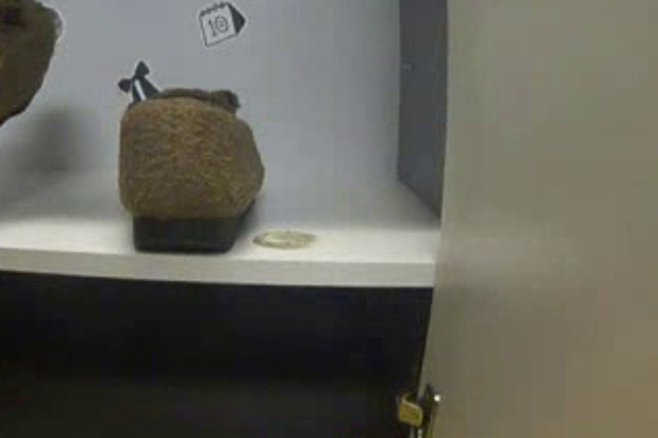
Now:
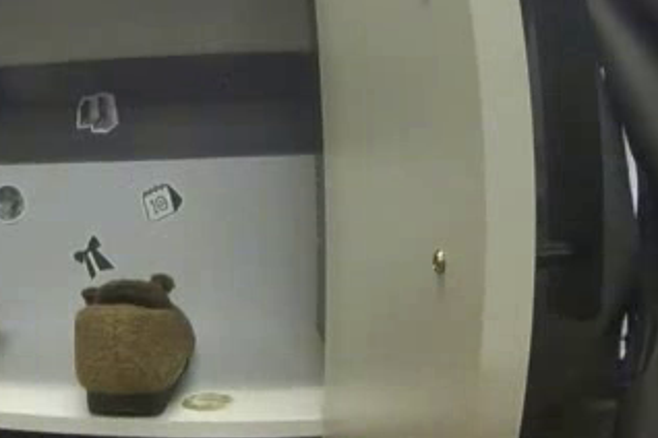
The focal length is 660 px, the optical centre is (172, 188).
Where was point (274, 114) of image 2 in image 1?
out of view
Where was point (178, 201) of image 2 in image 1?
[242, 22]
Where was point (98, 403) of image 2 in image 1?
[148, 235]
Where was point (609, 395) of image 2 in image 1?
out of view
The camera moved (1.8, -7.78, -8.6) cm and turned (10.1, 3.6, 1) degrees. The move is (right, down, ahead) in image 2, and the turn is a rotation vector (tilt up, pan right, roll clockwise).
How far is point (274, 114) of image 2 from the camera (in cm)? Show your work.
Match in image 1: out of view, so can't triangulate
Depth by eye ~ 68.0 cm
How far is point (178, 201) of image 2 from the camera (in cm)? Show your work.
Match in image 1: (242, 22)
Lens distortion: too large to triangulate
Depth by eye ~ 69.3 cm
